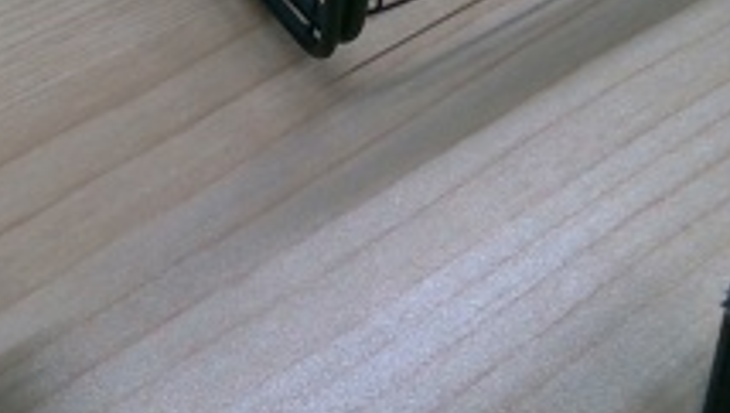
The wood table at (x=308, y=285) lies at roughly 11 cm from the camera.
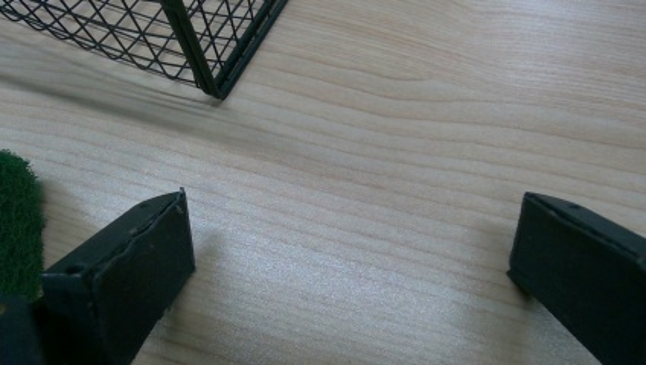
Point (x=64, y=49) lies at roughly 14 cm from the camera.
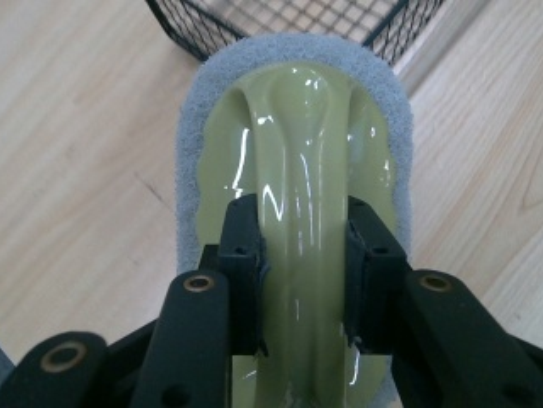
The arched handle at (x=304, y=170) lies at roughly 8 cm from the camera.
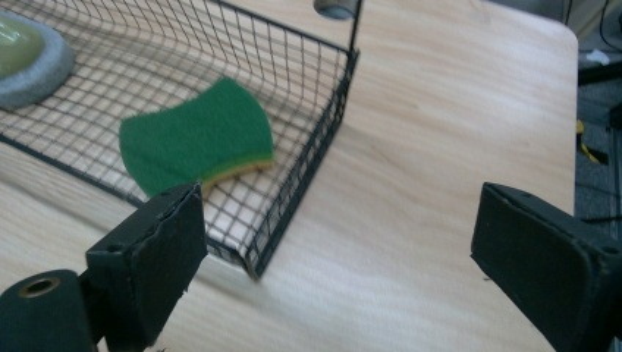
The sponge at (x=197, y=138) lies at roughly 22 cm from the camera.
